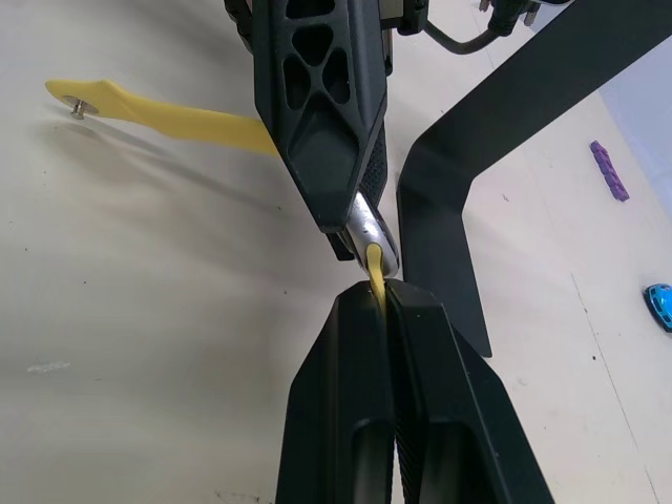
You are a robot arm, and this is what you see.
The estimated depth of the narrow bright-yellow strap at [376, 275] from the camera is 4 inches.
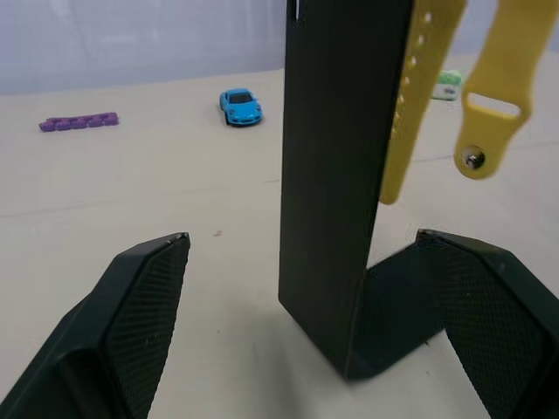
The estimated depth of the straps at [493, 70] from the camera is 5 inches.
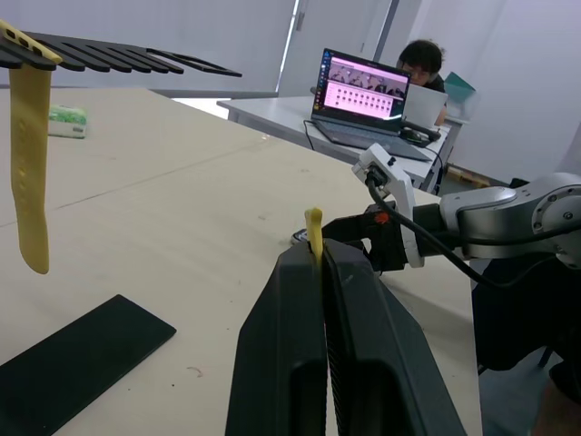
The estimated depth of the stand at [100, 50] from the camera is 5 inches.
